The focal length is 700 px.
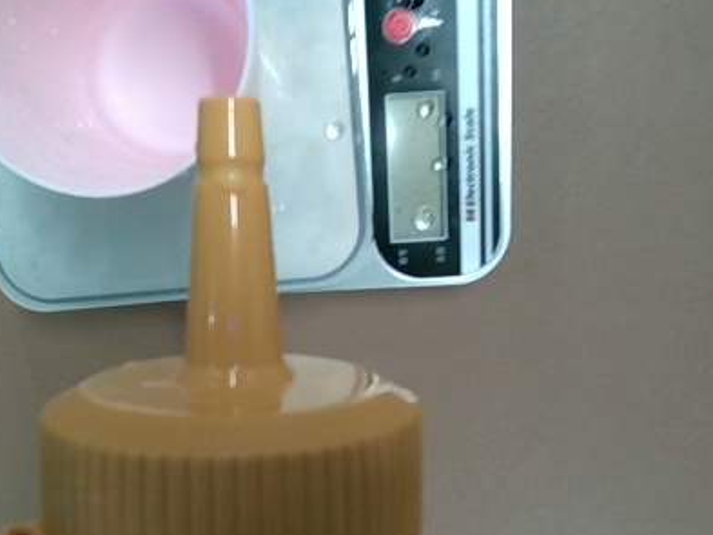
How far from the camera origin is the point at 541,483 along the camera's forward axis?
1.014ft

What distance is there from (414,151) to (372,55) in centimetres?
3.7

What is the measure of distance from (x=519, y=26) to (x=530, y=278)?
3.84 inches

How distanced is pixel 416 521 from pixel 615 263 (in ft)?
0.469

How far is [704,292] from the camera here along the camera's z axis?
0.970 feet

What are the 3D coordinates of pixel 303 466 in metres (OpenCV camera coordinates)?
(-0.008, 0.030, 0.103)

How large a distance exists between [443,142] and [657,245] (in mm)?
101

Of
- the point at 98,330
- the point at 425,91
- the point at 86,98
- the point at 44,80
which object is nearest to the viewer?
the point at 44,80

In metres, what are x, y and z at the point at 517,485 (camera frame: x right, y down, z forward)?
(0.072, 0.097, 0.309)

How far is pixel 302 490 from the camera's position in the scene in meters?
0.101

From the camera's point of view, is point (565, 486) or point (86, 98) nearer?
point (86, 98)

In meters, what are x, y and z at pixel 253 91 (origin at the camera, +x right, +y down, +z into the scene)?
(-0.036, -0.060, 0.246)

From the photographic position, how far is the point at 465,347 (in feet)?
0.982

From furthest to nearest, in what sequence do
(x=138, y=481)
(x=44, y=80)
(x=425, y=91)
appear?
(x=425, y=91)
(x=44, y=80)
(x=138, y=481)

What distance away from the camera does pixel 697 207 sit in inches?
11.42

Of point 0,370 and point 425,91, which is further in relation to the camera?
point 0,370

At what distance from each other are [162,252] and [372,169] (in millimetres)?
84

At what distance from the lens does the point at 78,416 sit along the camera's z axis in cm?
11.4

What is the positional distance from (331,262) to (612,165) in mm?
120

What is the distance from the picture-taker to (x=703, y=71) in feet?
0.925

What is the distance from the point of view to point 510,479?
1.013 ft

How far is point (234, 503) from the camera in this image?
0.298 feet

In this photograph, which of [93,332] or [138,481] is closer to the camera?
[138,481]
